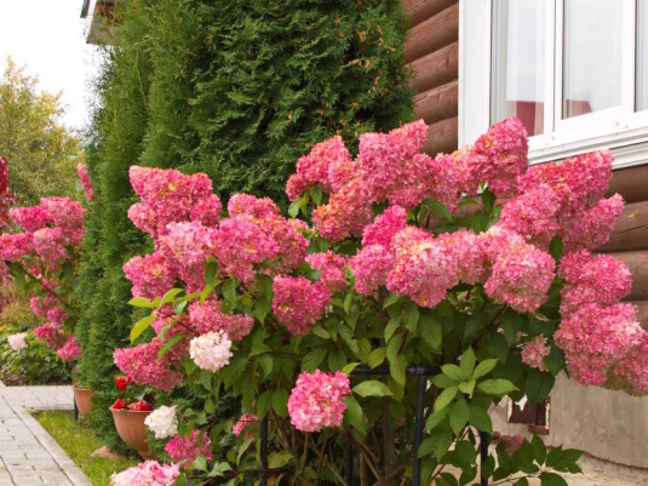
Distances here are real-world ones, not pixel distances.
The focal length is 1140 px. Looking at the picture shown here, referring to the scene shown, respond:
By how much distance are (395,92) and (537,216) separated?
1857mm

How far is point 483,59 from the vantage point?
8.39 metres

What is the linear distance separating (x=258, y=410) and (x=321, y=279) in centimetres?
56

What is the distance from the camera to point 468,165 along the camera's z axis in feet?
14.0

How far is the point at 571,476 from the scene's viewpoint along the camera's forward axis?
6861 mm

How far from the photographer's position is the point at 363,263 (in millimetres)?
3910

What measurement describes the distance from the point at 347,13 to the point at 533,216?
2.01 m

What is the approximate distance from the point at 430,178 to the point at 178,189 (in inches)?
39.6

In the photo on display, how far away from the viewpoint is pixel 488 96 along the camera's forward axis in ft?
27.3

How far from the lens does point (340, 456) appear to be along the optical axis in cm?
546

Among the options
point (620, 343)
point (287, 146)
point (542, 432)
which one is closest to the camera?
point (620, 343)

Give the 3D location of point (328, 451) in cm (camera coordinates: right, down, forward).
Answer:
(2, 97, 528)

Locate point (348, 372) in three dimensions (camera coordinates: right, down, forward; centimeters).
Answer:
(9, 47, 408)

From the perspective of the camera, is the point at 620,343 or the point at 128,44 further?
the point at 128,44

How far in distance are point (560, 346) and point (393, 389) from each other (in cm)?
69

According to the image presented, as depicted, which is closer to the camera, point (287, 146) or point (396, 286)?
point (396, 286)

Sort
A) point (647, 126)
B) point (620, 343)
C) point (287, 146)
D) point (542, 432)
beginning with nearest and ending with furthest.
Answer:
point (620, 343), point (287, 146), point (647, 126), point (542, 432)

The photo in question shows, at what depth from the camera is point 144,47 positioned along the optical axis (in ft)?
22.2

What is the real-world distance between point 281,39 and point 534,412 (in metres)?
3.66

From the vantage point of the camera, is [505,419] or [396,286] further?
[505,419]

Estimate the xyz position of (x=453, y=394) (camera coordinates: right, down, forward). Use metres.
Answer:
(0.45, 0.52, 3.92)

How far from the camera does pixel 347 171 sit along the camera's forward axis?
4284mm

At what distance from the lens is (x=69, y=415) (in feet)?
34.4
